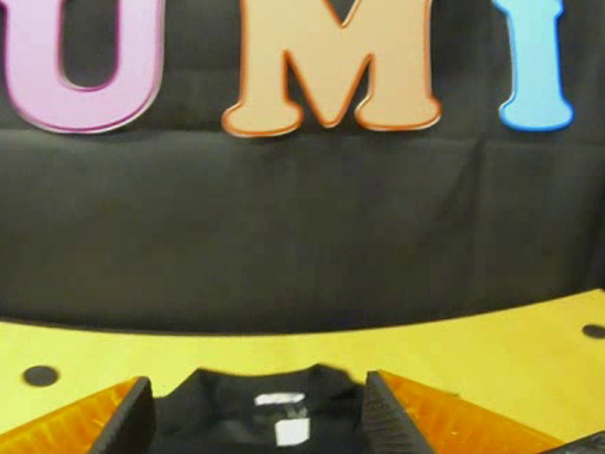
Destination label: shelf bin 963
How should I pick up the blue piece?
Gently, by its edges
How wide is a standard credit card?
About 8.6 cm
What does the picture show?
Colorful cutout letters lie on a black surface beside a yellow area with black dots, with orange gripper fingers at the bottom.
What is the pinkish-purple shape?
A letter U
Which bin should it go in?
It should go in bin 963.
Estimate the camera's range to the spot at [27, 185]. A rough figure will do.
16 in.
